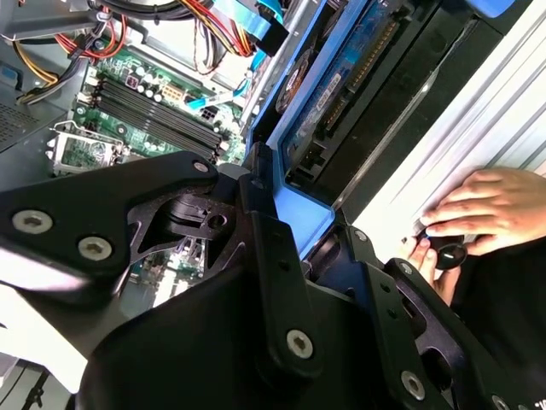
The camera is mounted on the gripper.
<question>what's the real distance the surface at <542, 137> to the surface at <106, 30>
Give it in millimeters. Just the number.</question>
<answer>491</answer>
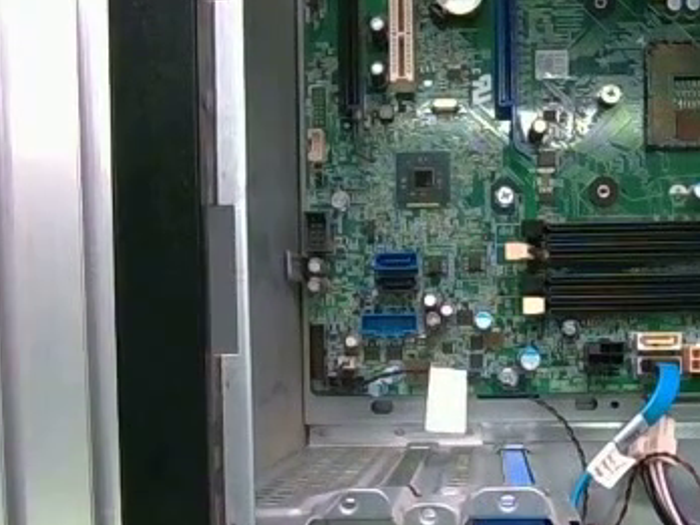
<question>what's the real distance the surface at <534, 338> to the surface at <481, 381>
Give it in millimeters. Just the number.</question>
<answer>27</answer>
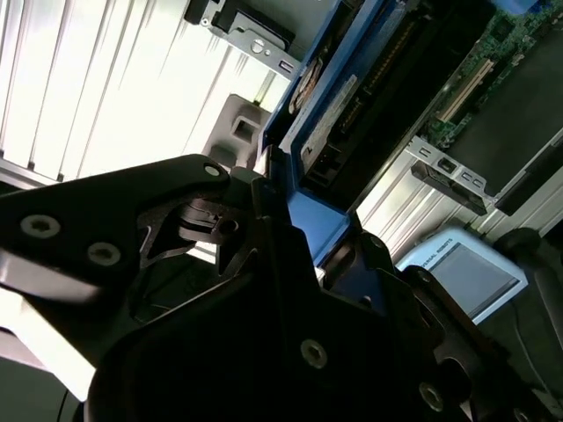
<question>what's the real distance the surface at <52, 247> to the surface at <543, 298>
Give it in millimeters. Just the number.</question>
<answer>664</answer>
